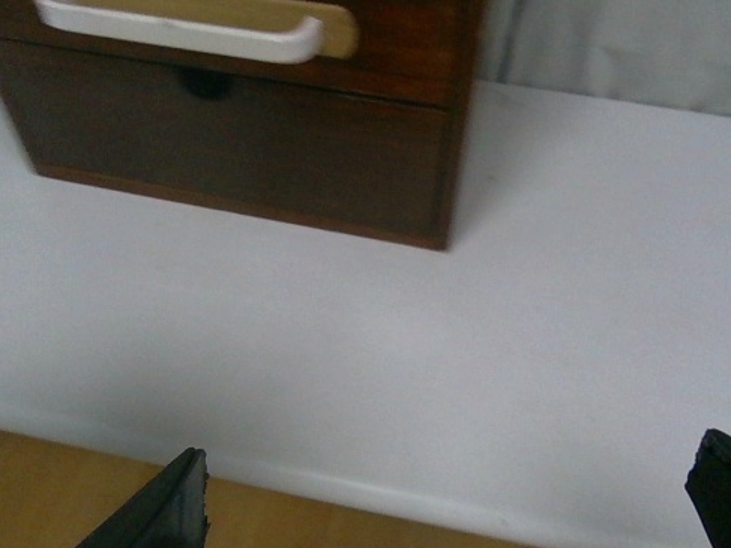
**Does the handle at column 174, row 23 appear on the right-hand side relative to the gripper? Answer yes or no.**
No

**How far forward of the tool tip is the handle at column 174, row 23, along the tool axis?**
Looks like 28.7 cm.

